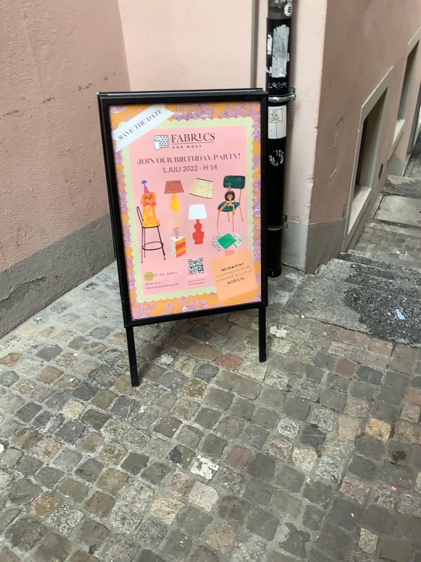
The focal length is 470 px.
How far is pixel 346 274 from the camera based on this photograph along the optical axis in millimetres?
2861

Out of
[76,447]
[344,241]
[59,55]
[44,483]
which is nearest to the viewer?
[44,483]

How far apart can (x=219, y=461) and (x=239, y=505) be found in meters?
0.18

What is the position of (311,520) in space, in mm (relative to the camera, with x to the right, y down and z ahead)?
(328, 789, 1502)

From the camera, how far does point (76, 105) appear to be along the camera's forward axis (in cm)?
226

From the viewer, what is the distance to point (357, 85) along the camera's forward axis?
9.82ft

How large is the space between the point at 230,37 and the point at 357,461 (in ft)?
6.29

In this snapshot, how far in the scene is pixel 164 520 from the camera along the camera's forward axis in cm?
149

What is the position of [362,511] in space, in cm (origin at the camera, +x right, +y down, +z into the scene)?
(50, 77, 153)

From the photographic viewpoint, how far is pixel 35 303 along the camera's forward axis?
234cm

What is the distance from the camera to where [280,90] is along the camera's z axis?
2.21 metres

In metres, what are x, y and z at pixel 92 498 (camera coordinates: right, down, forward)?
(-0.39, 0.74, 1.55)

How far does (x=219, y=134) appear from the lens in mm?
1810

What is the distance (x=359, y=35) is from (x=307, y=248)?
4.33ft

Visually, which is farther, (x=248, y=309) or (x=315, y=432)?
(x=248, y=309)

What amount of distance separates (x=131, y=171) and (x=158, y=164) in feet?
0.34

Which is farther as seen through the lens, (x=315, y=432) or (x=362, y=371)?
(x=362, y=371)

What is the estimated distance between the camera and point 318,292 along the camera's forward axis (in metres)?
2.64

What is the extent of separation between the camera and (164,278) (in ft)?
6.26

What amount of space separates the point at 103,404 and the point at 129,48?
1.77 m

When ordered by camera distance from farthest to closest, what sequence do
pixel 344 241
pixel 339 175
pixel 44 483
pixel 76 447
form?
pixel 344 241 > pixel 339 175 > pixel 76 447 > pixel 44 483

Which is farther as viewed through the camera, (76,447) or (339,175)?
(339,175)

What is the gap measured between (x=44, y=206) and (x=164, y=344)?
2.87 feet
